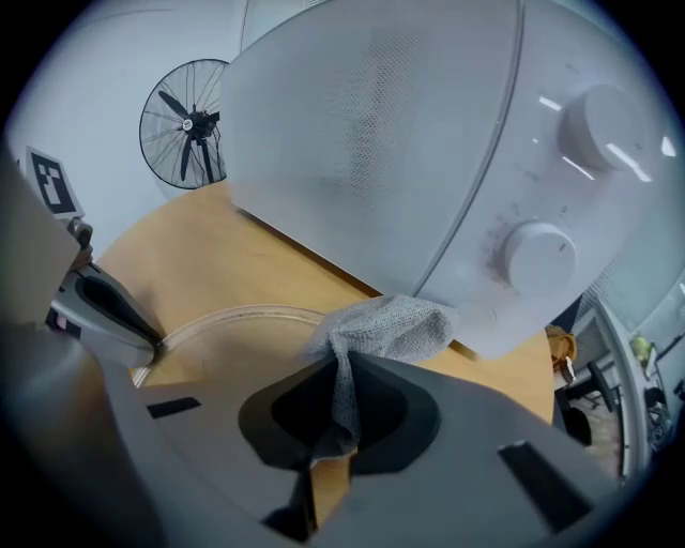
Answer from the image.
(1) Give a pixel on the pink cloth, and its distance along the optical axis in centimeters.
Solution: not in this picture
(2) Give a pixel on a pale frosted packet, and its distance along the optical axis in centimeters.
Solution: pale frosted packet not found
